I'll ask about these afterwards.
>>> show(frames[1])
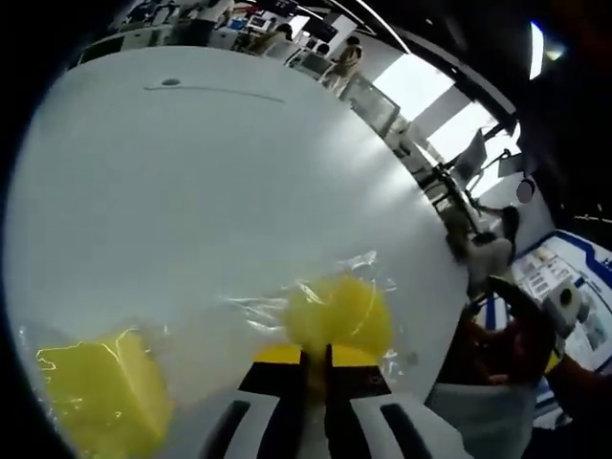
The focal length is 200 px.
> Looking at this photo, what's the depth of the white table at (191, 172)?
About 14.9 centimetres
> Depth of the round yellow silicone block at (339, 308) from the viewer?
About 12.5 centimetres
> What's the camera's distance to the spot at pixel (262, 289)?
About 14.5 centimetres
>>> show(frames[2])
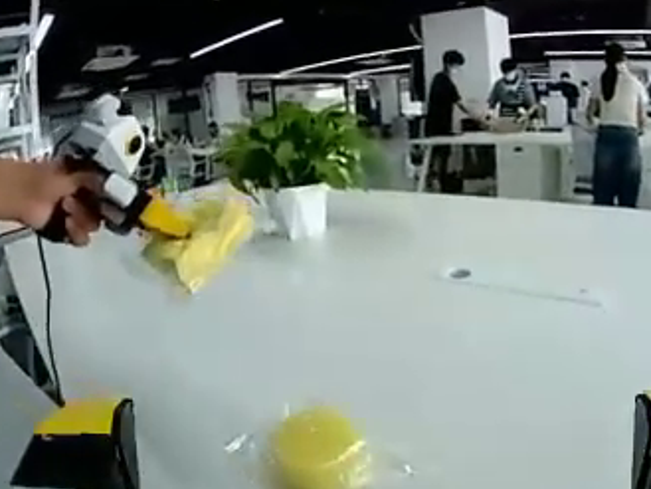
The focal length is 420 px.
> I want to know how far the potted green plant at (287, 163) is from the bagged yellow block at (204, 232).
About 57.8 centimetres
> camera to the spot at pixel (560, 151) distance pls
About 291.2 centimetres
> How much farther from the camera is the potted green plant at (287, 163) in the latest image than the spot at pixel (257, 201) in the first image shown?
73.9 centimetres
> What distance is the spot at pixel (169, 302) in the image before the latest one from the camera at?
About 10.0 centimetres
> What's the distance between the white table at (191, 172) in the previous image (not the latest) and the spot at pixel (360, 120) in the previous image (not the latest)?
About 65.9 centimetres
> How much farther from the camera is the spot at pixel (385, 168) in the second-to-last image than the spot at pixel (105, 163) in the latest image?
6.0 centimetres
